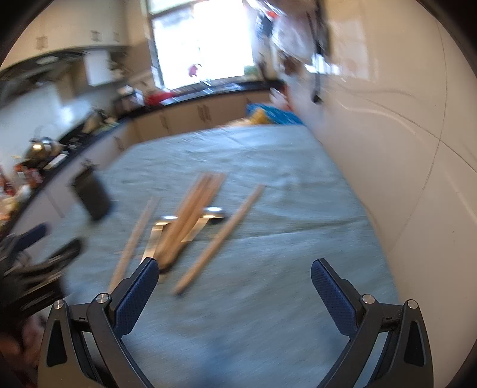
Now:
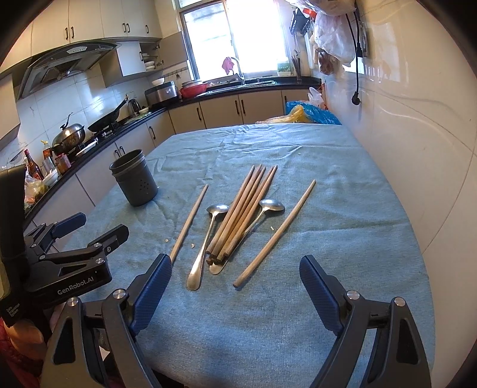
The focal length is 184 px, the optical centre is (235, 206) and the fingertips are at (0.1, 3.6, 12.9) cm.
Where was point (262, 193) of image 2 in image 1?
[206, 201]
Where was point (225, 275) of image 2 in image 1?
[168, 284]
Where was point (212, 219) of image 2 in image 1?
[161, 229]
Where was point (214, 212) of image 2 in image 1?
[163, 222]
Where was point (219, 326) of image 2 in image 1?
[161, 333]
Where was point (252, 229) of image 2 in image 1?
[195, 238]
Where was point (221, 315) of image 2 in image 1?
[163, 323]
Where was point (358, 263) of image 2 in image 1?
[304, 268]
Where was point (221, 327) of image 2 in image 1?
[163, 335]
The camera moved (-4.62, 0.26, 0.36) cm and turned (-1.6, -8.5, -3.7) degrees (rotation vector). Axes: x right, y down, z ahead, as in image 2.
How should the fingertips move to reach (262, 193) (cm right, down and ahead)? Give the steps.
Same point in image 1: (206, 201)
Lens distortion: small
With the camera's turn undone = (206, 201) rotated by (1.6, 8.5, 3.7) degrees = (234, 195)
Shift in x = 234 - 262 = -28 px
Pixels from centre = 234 - 235 = -1 px
Depth = (focal length * move right - pixels from centre * move ahead) / shift = (184 * (-4.62) - (-1) * 0.36) / (-28) = (-850.08 - (-0.36)) / (-28) = -849.72 / (-28) = 30.3 cm
Right of the camera = (x - centre x) * depth / focal length = (262 - 235) * 30.3 / 184 = 4.4 cm
Down from the camera = (y - centre y) * depth / focal length = (193 - 206) * 30.3 / 184 = -2.1 cm
Offset = (right, down, depth) - fingertips = (4.4, -2.1, 30.3) - (0.1, 3.6, 12.9) = (4.3, -5.7, 17.4) cm
Would the fingertips close on that exact spot? no
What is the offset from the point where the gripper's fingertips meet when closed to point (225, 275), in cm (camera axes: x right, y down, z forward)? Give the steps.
Same point in image 1: (168, 284)
Lens distortion: too large to triangulate
Depth by eye ~ 21.0 cm
Right of the camera ~ -1.1 cm
Down from the camera ~ 8.3 cm
Offset = (right, down, depth) - fingertips = (-1.1, 8.3, 21.0) - (0.1, 3.6, 12.9) = (-1.2, 4.7, 8.1) cm
Would the fingertips close on that exact spot? no
